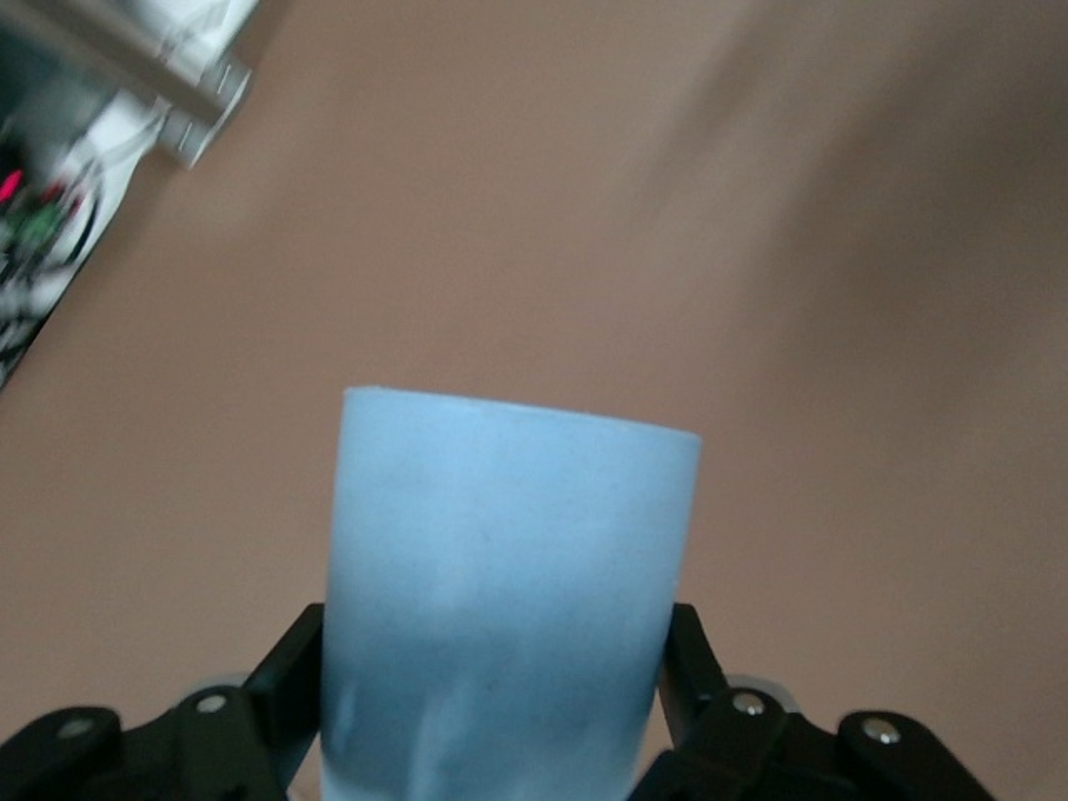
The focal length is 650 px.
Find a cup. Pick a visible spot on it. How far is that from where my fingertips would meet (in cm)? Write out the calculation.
Where the fingertips would meet: at (498, 652), depth ≈ 16.4 cm
Cup: at (509, 538), depth ≈ 10.9 cm
Ahead = object depth - fingertip depth = 10.9 - 16.4 = -5.5 cm
Right of the fingertips ≈ 0.5 cm
Down from the fingertips ≈ -4.0 cm
Straight-line distance = √(ahead² + right² + down²) = √((-5.5)² + 0.5² + (-4.0)²) = 6.8 cm
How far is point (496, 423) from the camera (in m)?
0.107
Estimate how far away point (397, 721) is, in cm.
11.4
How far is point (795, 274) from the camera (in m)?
0.476
